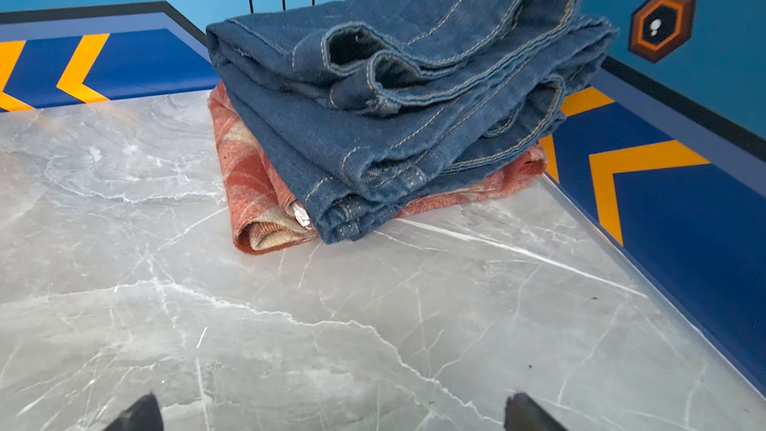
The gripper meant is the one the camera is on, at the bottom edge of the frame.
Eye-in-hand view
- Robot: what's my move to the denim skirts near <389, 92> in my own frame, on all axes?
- Right 1.3 in, up 2.3 in, forward 4.9 in
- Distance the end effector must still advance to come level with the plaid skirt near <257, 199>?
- About 6.0 in
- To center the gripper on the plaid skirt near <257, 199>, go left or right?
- Left
